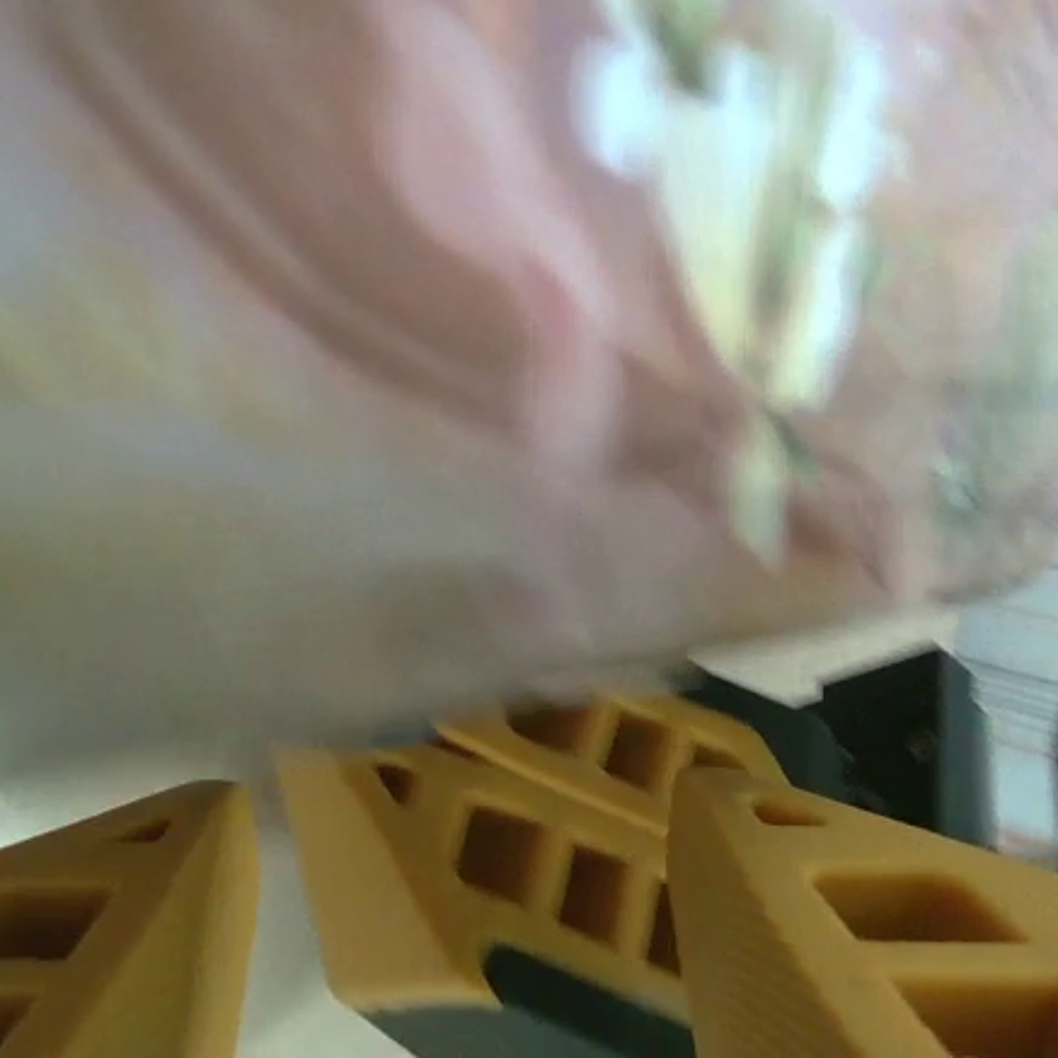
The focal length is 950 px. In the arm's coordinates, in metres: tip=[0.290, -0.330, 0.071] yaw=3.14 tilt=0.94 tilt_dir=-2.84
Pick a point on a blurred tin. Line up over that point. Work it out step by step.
Blurred tin: at (407, 260)
Where the gripper would land: (140, 682)
Error right in the image ~ 0.053 m
Error up in the image ~ 0.055 m
Image right, in the arm's axes = (cos(yaw), sin(yaw)) = (cos(3.14), sin(3.14)) = (-1.000, 0.002)
Image up, in the arm's axes = (-sin(yaw), cos(yaw)) = (-0.002, -1.000)
Move = error right * image right + error up * image up = 0.053 * (-1.000, 0.002) + 0.055 * (-0.002, -1.000) = (-0.053, -0.055) m
Goal = tip + move = (0.290, -0.330) + (-0.053, -0.055) = (0.237, -0.385) m
Length of the move = sqrt((-0.053)**2 + (-0.055)**2) = 0.076 m
Lined up before moving (within 0.02 m)? 0.076 >= 0.02, so no
